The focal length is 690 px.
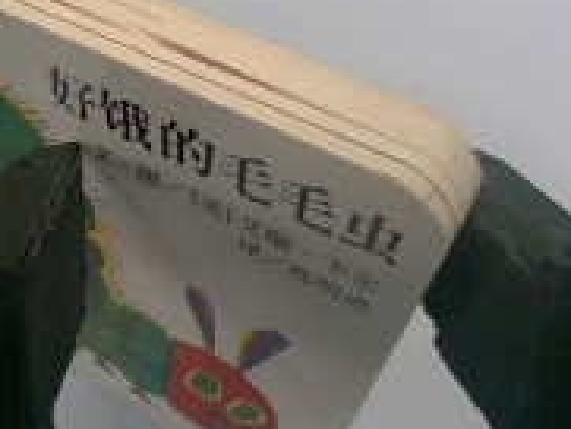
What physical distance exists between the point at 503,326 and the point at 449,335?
11 millimetres

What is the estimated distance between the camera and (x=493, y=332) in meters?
0.08

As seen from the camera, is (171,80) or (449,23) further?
(449,23)

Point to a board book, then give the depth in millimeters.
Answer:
[153,168], 87 millimeters

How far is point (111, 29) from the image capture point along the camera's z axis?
3.05 inches

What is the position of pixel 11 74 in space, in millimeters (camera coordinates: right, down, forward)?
(-36, -18, 86)

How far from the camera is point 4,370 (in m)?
0.07

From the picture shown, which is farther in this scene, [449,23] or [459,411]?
[449,23]

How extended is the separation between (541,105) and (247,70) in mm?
212

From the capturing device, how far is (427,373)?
0.20m

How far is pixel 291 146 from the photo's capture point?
0.07 metres

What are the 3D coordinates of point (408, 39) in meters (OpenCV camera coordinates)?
(0.048, -0.070, 0.278)

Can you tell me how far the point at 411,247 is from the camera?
77 mm

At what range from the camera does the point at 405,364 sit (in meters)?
0.20

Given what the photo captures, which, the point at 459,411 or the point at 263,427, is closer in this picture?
the point at 263,427

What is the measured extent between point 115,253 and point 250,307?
0.03 metres

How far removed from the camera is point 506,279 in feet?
0.26
